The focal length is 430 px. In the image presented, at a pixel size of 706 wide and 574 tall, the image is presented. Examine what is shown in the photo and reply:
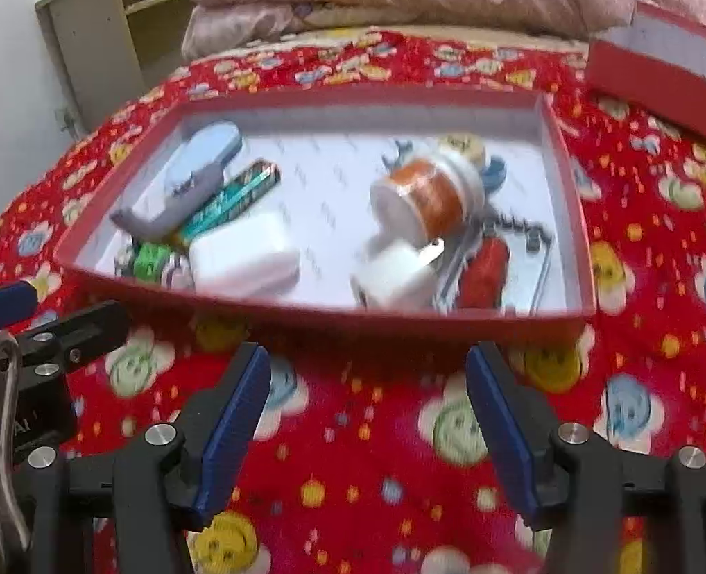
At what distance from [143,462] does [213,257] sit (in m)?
0.145

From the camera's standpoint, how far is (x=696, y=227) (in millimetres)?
192

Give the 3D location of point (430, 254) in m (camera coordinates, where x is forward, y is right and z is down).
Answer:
(0.184, 0.034, -0.014)

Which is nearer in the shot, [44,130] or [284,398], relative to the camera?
[284,398]

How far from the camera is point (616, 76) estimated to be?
297 mm

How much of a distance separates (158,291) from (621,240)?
9.37 inches

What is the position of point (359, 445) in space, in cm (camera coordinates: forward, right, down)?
(16.1, 0.2, 6.3)

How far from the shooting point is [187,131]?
0.314 m

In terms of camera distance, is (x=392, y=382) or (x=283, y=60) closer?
(x=392, y=382)

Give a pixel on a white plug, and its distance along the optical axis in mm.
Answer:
(397, 277), 176 mm

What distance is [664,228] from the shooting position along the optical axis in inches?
7.74

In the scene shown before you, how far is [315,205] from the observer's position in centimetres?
24.5

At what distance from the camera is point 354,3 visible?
62.2 centimetres

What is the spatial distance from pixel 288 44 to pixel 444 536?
0.609 meters

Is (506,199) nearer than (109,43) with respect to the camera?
Yes

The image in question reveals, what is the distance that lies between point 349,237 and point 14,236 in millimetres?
291

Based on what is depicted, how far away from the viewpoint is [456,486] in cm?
14.6

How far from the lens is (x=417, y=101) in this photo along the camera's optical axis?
10.51 inches
